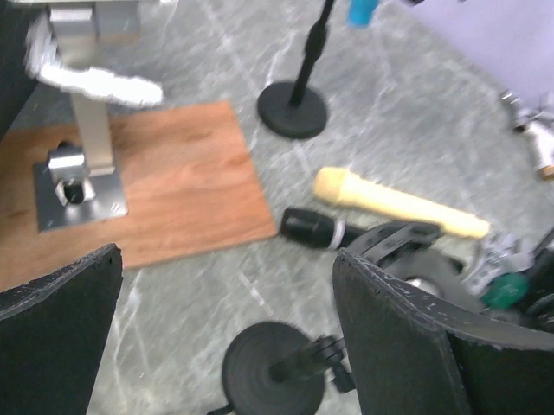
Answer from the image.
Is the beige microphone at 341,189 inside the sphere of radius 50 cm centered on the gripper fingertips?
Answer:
Yes.
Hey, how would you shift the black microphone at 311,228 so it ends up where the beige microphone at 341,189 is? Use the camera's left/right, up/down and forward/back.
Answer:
Right: 4.2 cm, then up: 4.7 cm, then forward: 2.5 cm.
